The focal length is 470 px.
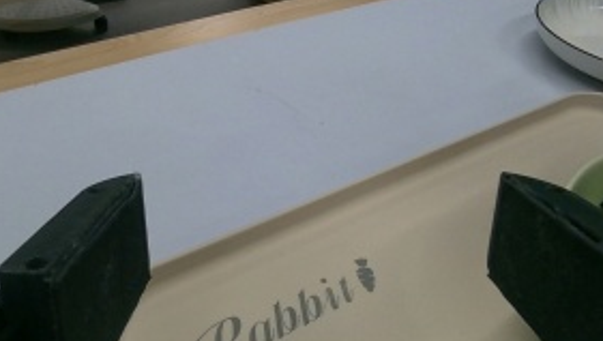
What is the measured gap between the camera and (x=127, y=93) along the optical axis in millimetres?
354

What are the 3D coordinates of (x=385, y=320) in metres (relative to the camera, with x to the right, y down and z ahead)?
(0.038, 0.069, 0.215)

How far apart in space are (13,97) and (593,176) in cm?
37.8

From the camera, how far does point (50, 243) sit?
0.235 ft

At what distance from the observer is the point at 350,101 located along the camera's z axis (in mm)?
355

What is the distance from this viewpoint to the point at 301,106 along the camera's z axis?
1.141 ft

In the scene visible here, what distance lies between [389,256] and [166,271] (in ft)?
0.370

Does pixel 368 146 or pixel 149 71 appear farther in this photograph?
pixel 149 71

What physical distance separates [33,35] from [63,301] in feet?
6.254

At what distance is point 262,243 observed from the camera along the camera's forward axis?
245mm

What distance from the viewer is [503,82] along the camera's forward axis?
1.256 ft

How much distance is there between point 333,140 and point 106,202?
0.241 meters

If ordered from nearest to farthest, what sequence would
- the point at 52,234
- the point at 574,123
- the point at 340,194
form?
the point at 52,234, the point at 340,194, the point at 574,123

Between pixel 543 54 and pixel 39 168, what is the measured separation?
0.414m

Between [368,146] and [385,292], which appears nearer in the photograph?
[385,292]

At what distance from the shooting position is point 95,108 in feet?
1.108

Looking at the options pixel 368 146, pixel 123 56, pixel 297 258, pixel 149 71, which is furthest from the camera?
pixel 123 56

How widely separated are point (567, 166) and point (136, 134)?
28.3 cm

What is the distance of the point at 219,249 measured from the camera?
235 mm

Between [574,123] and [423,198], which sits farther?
[574,123]

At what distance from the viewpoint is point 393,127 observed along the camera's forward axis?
331 mm

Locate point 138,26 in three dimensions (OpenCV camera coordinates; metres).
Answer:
(-0.612, -0.540, 1.712)

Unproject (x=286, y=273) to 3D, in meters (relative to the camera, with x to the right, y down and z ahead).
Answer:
(-0.008, 0.051, 0.232)
